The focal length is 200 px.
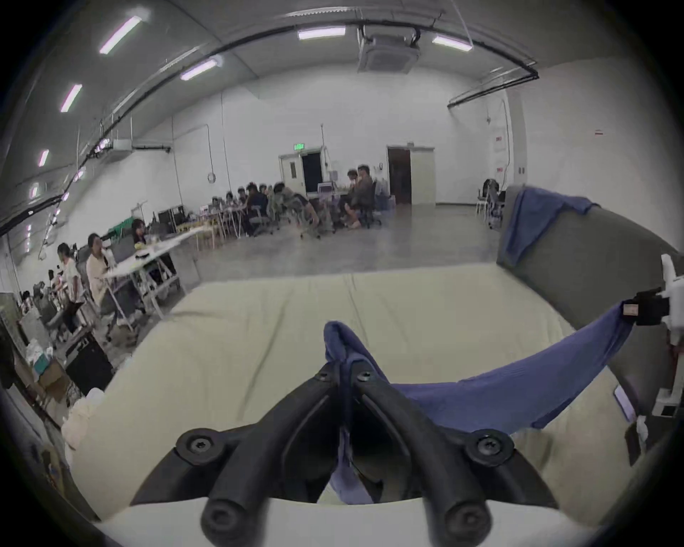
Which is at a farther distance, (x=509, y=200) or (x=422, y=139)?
(x=422, y=139)

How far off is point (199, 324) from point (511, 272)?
167.1 cm

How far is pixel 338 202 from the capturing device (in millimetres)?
4090

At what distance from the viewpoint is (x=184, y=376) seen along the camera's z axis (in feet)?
1.64

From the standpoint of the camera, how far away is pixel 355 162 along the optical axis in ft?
19.54

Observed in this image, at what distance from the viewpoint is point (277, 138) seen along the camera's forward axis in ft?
18.05

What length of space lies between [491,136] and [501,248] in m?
7.86

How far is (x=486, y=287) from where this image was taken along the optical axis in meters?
0.85

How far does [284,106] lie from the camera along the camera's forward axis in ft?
16.41

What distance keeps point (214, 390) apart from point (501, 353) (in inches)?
35.77

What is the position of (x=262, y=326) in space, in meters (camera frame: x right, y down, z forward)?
(-0.318, 0.210, 0.749)

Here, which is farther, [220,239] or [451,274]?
[220,239]

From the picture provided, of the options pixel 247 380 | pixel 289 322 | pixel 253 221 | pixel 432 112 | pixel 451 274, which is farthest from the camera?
pixel 432 112

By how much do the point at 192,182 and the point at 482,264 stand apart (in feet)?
29.32

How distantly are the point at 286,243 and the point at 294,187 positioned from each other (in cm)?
363.7

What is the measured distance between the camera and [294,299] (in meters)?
0.92

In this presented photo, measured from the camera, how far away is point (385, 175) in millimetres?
6127

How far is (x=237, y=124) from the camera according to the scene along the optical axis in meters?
5.14

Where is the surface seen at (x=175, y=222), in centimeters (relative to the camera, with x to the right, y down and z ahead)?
(-640.9, -197.5, 592.1)

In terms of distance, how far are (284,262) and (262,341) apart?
215.9cm

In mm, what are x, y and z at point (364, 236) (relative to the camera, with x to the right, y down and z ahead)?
(392, -671, 3543)

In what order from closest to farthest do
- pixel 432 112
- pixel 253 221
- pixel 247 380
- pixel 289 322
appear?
pixel 247 380, pixel 289 322, pixel 253 221, pixel 432 112

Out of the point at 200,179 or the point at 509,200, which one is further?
the point at 200,179
